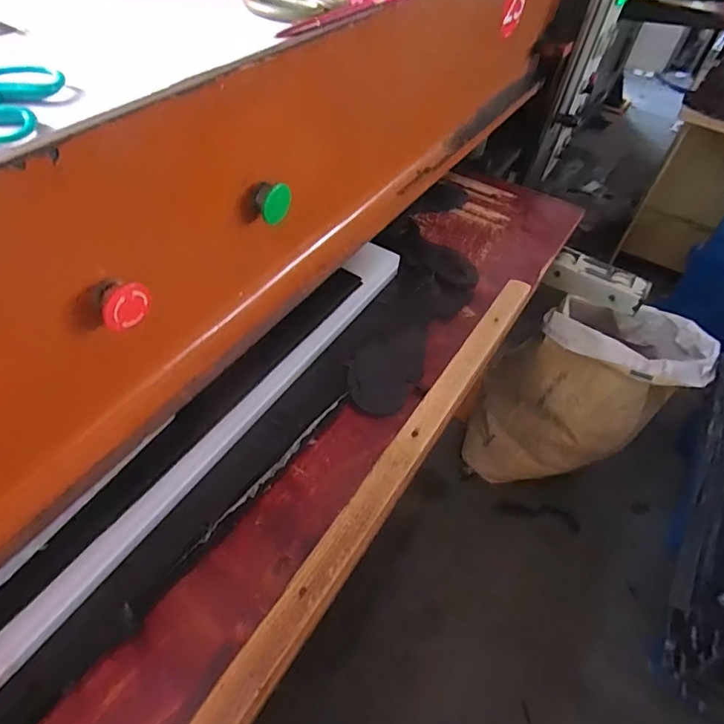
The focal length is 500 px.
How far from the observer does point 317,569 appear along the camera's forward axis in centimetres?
47.0

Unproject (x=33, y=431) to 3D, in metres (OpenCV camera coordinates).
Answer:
(-0.243, 0.051, 0.363)

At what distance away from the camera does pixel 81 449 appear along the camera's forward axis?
398mm

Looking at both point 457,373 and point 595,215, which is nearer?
point 457,373

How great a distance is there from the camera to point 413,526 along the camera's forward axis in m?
1.399

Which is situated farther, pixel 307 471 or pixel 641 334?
pixel 641 334

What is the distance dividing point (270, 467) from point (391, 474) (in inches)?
5.16

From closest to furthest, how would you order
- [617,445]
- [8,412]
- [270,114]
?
[8,412], [270,114], [617,445]

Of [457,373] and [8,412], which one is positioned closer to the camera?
[8,412]

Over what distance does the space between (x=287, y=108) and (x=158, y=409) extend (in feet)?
0.962

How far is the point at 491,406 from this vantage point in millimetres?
1467

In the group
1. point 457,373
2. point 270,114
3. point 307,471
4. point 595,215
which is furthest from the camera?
point 595,215

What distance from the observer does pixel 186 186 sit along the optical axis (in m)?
0.378

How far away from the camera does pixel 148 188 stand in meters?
0.350

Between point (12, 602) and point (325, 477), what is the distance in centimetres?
29.5

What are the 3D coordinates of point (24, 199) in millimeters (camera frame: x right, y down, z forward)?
(-197, -95, 280)

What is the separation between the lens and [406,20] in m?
0.536

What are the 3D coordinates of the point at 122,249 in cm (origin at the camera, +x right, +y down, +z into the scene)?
(-17.7, -8.3, 36.0)

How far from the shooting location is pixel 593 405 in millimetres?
1192

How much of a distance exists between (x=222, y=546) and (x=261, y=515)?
47mm

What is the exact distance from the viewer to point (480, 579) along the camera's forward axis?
136.1 cm

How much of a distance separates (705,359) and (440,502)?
0.766 meters

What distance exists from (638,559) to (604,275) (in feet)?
3.371
